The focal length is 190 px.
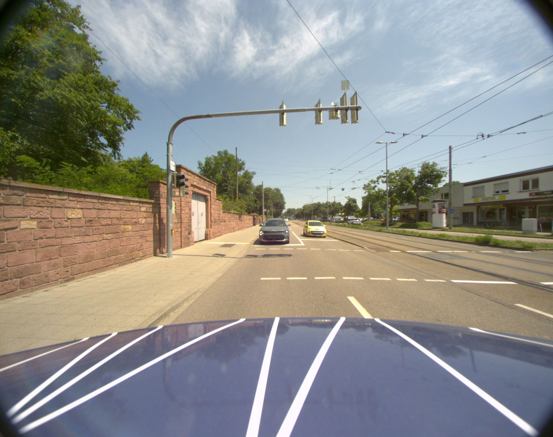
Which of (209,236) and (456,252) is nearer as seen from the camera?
(456,252)

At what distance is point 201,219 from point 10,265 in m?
8.64

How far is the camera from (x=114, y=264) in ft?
18.5

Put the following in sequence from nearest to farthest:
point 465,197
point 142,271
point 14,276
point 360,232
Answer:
point 14,276 → point 142,271 → point 360,232 → point 465,197

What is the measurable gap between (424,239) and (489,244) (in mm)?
3974

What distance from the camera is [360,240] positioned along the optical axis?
14865mm

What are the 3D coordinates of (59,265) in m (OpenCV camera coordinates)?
(-4.77, 0.98, 4.25)

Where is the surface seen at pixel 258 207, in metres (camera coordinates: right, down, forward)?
(-5.90, -4.19, 61.23)

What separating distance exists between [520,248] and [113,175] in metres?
17.9

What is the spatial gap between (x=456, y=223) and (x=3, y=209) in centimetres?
4739

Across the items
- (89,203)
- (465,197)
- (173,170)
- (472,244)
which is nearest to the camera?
(89,203)

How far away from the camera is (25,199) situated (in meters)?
3.71

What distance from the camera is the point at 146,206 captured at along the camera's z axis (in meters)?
6.95

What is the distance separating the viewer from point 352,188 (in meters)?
25.9

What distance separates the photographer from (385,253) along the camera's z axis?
30.9 ft

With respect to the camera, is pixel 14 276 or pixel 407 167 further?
pixel 407 167

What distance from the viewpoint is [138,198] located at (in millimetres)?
8443

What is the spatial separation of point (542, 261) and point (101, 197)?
15.9 metres

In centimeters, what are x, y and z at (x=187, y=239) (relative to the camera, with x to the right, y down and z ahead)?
(-448, 95, 965)

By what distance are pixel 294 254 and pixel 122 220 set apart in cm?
636

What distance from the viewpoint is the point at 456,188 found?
3173 cm

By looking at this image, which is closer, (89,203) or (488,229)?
(89,203)

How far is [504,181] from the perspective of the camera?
2491 cm
